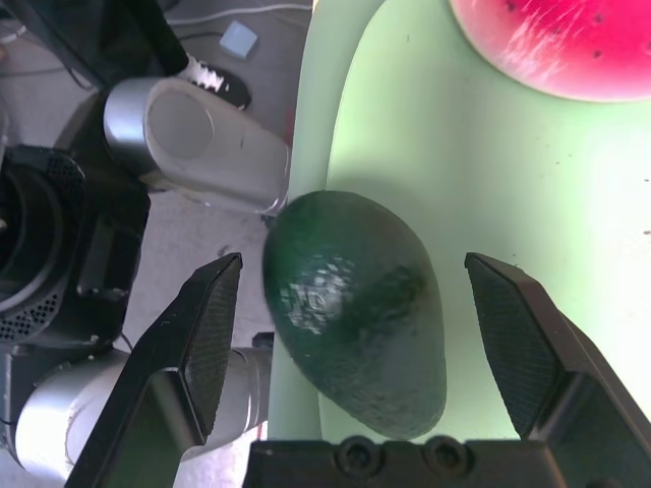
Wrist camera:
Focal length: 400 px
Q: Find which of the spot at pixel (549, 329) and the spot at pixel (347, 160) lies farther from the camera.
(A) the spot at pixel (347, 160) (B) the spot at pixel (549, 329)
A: A
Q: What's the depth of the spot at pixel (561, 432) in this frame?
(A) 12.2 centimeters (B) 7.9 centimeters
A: B
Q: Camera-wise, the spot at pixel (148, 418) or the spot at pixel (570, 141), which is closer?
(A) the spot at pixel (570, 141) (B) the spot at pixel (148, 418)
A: B
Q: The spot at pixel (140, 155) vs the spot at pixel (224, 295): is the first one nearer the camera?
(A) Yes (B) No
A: B
